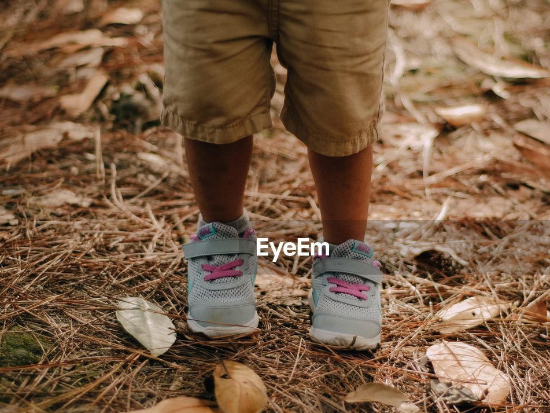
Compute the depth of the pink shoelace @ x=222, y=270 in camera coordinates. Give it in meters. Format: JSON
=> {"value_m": 0.65}
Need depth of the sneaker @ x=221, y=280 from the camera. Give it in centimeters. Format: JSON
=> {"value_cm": 64}
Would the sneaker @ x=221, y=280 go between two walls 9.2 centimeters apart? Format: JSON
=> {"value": true}
